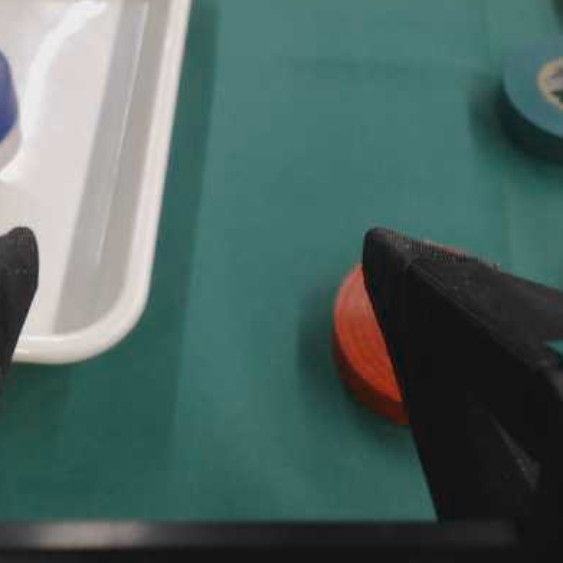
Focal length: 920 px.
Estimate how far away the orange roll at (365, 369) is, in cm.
35.0
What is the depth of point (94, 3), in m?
0.496
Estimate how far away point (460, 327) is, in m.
0.120
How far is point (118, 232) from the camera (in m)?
0.386
